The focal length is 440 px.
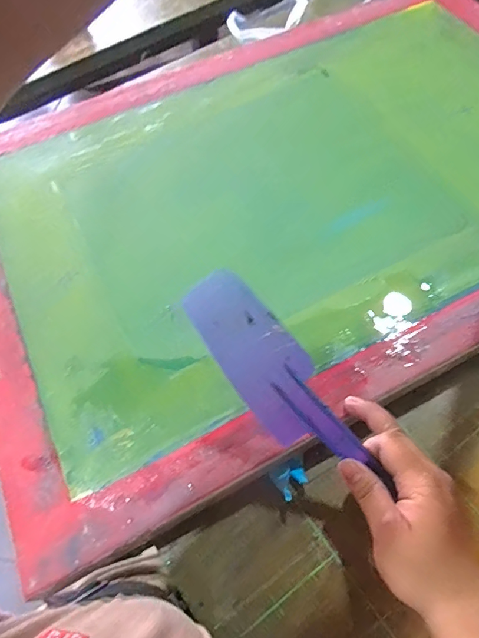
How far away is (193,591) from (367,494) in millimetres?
144

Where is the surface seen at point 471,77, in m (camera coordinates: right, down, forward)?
(0.270, -0.274, 0.484)

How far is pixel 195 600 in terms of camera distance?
0.299m

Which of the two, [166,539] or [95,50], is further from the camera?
[95,50]

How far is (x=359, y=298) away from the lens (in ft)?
1.195

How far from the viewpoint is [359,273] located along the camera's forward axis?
1.255 ft

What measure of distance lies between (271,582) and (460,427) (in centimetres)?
18.5

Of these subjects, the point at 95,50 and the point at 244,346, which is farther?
the point at 95,50

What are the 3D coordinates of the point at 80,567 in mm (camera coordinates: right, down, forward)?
(-101, 166, 298)

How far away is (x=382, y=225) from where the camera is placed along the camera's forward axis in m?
0.409

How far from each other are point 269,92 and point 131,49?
27.4cm

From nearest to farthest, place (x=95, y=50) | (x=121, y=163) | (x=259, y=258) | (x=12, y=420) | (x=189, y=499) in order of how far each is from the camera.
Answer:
1. (x=189, y=499)
2. (x=12, y=420)
3. (x=259, y=258)
4. (x=121, y=163)
5. (x=95, y=50)

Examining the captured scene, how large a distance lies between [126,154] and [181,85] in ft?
0.392

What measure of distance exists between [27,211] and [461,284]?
428 millimetres

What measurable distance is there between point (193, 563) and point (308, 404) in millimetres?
146

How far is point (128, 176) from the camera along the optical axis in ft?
1.619

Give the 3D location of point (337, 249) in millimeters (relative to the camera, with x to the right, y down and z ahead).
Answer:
(96, -63, 406)

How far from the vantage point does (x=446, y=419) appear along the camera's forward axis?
327mm

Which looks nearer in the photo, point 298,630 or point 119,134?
point 298,630

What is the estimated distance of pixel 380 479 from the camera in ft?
0.868

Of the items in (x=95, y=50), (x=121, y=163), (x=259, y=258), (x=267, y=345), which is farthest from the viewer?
(x=95, y=50)

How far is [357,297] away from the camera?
0.366 meters

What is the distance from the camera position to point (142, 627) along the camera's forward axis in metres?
0.241
